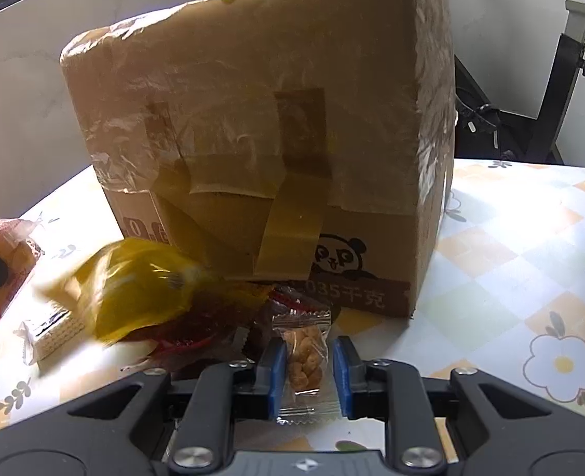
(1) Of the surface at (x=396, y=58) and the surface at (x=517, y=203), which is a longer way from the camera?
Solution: The surface at (x=517, y=203)
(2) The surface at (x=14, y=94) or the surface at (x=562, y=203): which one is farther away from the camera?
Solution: The surface at (x=14, y=94)
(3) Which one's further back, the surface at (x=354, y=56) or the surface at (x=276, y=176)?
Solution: The surface at (x=276, y=176)
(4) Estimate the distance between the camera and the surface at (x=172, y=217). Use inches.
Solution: 9.1 in
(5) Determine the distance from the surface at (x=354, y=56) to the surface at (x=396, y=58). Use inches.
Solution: 0.8 in
